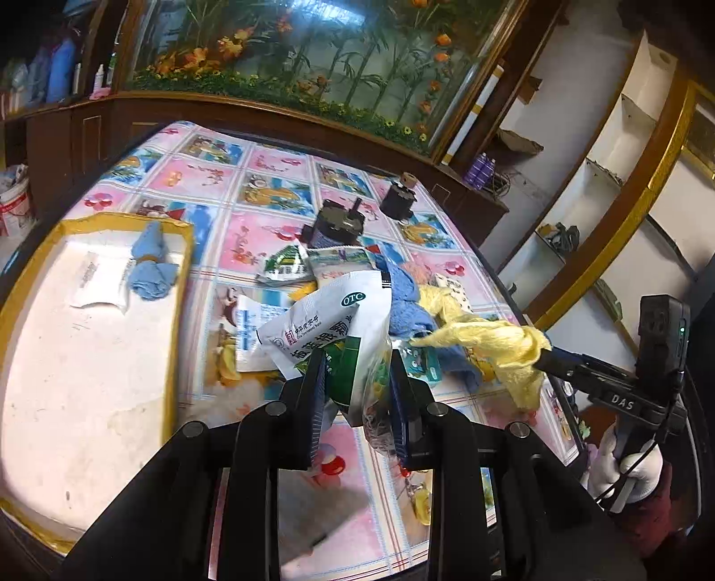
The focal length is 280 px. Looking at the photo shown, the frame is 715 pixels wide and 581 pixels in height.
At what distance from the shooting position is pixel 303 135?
1152mm

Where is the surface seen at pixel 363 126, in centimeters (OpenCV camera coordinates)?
(4.5, -86.3, 124.6)

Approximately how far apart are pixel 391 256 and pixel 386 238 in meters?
0.052

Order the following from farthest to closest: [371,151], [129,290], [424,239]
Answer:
[371,151], [424,239], [129,290]

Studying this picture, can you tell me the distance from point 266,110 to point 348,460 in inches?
52.19

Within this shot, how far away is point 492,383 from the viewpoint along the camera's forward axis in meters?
0.321

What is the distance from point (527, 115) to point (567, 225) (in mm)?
933

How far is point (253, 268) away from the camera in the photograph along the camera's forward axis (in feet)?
0.975

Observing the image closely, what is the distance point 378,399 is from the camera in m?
0.102

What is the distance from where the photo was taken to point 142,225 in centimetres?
21.9

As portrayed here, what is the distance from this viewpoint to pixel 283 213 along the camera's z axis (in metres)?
0.396

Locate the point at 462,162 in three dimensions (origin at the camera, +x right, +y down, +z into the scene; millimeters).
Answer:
(682, -821, 1500)

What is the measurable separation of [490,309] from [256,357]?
1.277ft

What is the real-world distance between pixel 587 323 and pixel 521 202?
35.09 inches

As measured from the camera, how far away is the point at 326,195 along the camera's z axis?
49.9 cm

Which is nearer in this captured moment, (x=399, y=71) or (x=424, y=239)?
(x=424, y=239)

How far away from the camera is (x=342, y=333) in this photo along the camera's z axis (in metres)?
0.118

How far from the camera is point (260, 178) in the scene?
452 mm

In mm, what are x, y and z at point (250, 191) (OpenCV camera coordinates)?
(-170, -164, 407)

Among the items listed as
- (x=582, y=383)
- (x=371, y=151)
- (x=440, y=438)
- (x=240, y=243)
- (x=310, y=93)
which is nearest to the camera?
(x=440, y=438)

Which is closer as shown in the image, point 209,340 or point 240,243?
point 209,340

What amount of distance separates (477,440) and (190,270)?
11.45 inches
